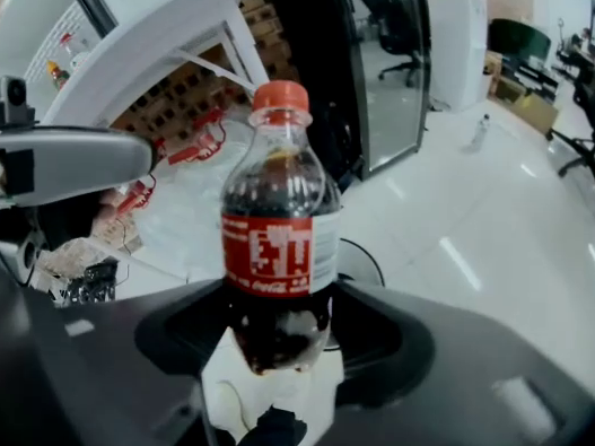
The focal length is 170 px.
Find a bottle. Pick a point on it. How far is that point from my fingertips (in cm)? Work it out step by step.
Where the fingertips would meet: pixel (268, 279), depth ~ 10.7 cm
Bottle: pixel (280, 199), depth ~ 7.4 cm
Forward = object depth - fingertip depth = 7.4 - 10.7 = -3.3 cm
Right of the fingertips ~ 0.8 cm
Down from the fingertips ~ -5.3 cm
Distance = sqrt(forward**2 + right**2 + down**2) = sqrt((-3.3)**2 + 0.8**2 + (-5.3)**2) = 6.3 cm
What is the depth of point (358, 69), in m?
0.381
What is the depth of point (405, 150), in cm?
65.8
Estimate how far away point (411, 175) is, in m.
0.639
